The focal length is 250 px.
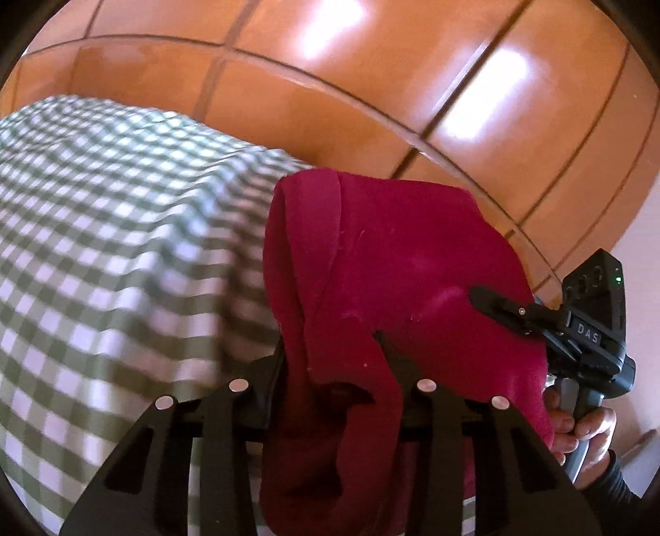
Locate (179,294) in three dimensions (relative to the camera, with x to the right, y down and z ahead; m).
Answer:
(-0.092, 0.010, 0.139)

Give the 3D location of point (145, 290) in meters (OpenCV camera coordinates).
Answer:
(-0.109, 0.007, 0.125)

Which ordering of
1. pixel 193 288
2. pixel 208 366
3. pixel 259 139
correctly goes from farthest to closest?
pixel 259 139 > pixel 193 288 > pixel 208 366

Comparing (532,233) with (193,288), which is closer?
(193,288)

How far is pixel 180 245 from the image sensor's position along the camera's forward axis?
161 mm

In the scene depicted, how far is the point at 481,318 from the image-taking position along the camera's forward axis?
0.146 m

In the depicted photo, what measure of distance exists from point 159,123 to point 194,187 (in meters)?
0.197

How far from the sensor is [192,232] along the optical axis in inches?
6.85

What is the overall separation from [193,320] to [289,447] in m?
0.093

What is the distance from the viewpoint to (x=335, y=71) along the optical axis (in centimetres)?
32.3

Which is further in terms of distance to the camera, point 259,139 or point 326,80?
point 259,139

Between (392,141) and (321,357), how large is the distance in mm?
458

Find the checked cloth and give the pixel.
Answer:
[103, 247]

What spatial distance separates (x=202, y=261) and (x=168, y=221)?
0.044 meters

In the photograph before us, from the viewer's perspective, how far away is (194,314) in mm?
134

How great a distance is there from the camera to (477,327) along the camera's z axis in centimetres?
14.2

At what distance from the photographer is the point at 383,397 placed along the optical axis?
0.070 meters

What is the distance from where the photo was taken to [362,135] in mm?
411
